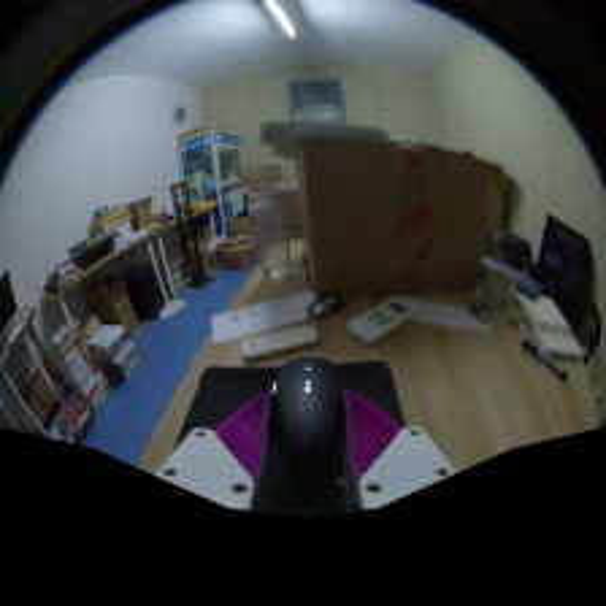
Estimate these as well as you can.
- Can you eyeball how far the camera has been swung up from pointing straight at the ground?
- 60°
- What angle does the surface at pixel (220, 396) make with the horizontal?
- 1°
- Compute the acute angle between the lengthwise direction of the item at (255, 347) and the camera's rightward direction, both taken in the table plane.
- 17°
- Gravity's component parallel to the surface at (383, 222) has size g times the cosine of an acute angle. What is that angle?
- 0°
